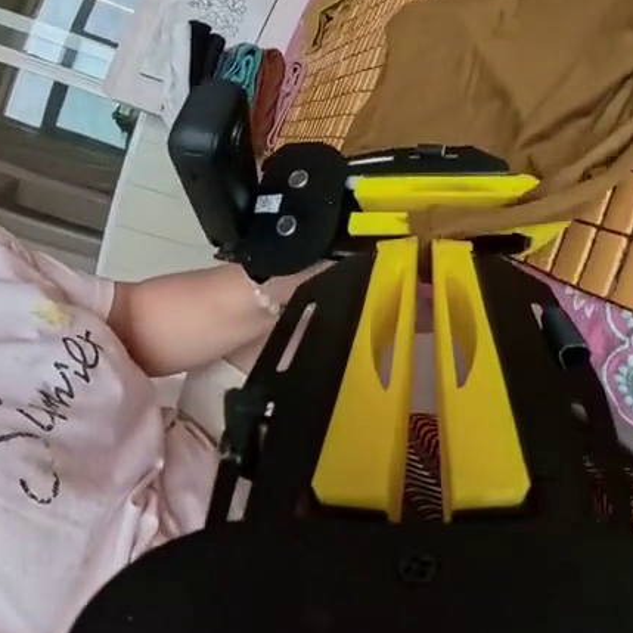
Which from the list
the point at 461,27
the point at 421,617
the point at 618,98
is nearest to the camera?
the point at 421,617

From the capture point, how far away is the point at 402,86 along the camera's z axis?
1.569 ft

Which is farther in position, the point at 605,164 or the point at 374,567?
the point at 605,164

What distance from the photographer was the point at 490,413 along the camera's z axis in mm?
69

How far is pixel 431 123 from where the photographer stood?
40.5 cm

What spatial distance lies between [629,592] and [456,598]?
0.91 inches

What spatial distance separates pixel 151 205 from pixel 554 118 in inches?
66.37

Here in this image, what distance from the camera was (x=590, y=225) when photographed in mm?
229

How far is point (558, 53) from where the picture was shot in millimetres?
253

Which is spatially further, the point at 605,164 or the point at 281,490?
the point at 605,164

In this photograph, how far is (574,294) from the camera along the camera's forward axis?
238 millimetres

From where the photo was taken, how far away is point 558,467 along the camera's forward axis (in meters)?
0.059

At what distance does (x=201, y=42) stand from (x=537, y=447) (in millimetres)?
1180

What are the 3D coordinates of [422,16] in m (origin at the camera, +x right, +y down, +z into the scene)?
(0.128, -0.408, 0.459)

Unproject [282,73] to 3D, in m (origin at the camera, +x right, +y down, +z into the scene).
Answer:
(-0.118, -0.634, 0.991)

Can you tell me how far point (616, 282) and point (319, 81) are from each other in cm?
83.5

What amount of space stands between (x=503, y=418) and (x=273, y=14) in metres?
1.614

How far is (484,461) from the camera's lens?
0.064 metres

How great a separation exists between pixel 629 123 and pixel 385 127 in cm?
34.4

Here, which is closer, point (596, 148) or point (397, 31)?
point (596, 148)

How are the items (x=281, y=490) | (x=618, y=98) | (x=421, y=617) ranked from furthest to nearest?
(x=618, y=98) → (x=281, y=490) → (x=421, y=617)

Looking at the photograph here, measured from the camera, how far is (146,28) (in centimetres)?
118.8

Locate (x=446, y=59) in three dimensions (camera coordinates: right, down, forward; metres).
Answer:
(0.139, -0.294, 0.398)
